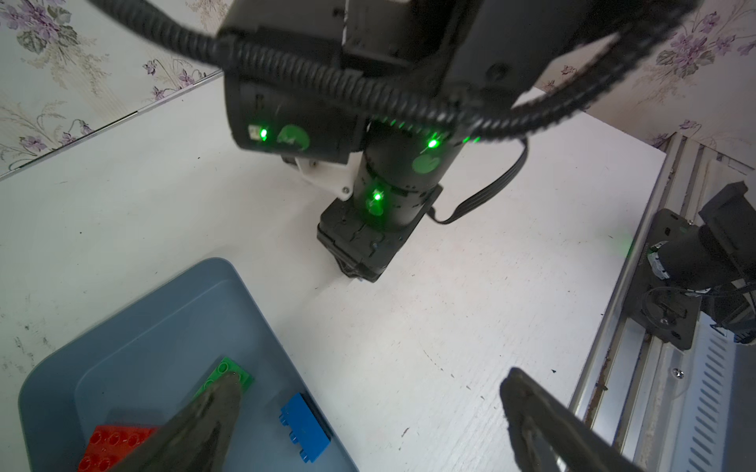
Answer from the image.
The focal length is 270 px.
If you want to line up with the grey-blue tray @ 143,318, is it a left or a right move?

Left, judging by the image.

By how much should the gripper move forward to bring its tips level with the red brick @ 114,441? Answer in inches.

The red brick @ 114,441 is 2.5 in ahead.

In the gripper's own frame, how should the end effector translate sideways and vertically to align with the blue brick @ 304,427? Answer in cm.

Go 5.9 cm to the left and 15.3 cm down.

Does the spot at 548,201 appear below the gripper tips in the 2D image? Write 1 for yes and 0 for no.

0.

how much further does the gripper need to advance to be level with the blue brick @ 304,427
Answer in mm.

Approx. 69 mm.

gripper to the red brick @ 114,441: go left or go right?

Left, judging by the image.

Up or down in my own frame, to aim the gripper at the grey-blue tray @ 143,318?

Move the gripper down.

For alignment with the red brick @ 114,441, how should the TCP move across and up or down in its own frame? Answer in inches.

To line the gripper up with the red brick @ 114,441 in its own frame, it should move 8.6 in to the left and 6.3 in down.

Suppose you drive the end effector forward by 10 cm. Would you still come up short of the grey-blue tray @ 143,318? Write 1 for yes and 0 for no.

1

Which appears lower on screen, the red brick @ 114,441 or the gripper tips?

The red brick @ 114,441 is lower in the picture.

